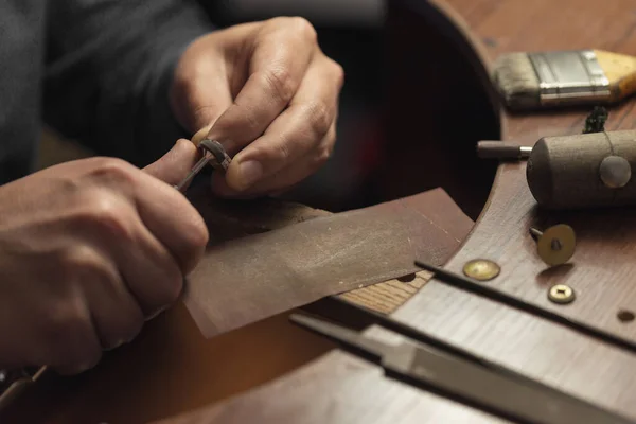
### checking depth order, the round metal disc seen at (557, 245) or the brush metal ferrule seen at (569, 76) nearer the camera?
The round metal disc.

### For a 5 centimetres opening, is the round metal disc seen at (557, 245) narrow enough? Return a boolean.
True

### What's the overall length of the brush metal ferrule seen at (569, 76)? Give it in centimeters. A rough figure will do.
Around 5 centimetres.

